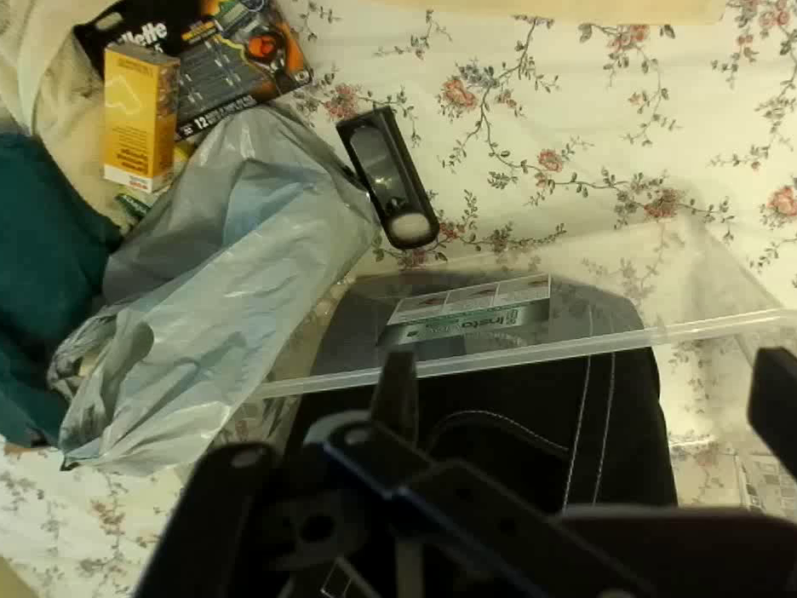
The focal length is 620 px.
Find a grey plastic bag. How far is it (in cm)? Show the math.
Pixel: (260, 228)
Opposite edges: (72, 464), (324, 144)
Apparent span = √((324 - 72)² + (464 - 144)²) = 407 px
Real span ≈ 36.1 cm
Distance = focal length · real span / apparent span = 620 · 36.1 / 407 = 55.0 cm
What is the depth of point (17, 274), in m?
0.581
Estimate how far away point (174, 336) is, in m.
0.513
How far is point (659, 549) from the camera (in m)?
0.088
